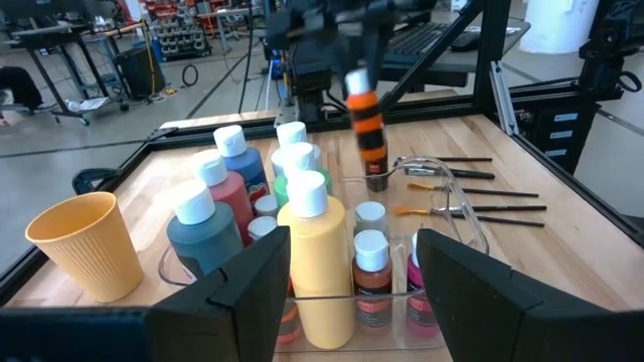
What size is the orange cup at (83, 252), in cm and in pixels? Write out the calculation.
Real size ≈ 11.7 cm
Edge pixels: (65, 201), (101, 301)
Size in the image = √((101 - 65)² + (301 - 201)²) = 106 px
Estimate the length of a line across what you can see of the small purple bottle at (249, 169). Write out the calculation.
Real size ≈ 8.0 cm
Edge pixels: (221, 128), (266, 194)
Size in the image = √((266 - 221)² + (194 - 128)²) = 80 px
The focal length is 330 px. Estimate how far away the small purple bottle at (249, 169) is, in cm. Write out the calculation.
Distance = focal length · real size / size in the image = 330 · 8.0 / 80 = 33.0 cm
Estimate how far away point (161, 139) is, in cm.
72.8
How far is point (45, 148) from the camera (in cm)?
308.5
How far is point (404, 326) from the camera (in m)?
0.26
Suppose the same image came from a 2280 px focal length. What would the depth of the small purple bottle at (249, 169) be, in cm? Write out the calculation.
Distance = focal length · real size / size in the image = 2280 · 8.0 / 80 = 228.0 cm
